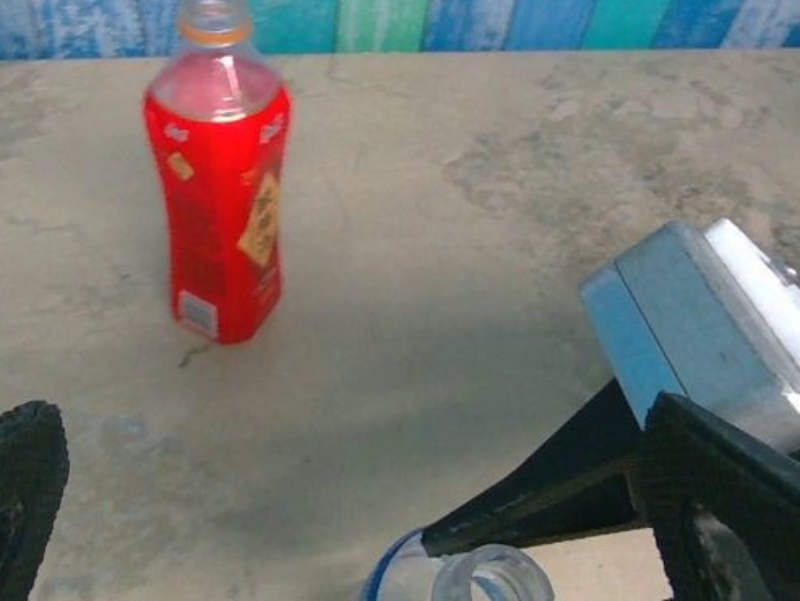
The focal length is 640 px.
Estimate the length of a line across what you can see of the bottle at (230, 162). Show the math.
Real size: about 5.9 cm
Opposite edges: (156, 162), (281, 162)
Apparent size = 281 - 156 = 125 px
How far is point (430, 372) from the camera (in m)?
0.395
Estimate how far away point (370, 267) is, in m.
0.450
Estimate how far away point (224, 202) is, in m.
0.302
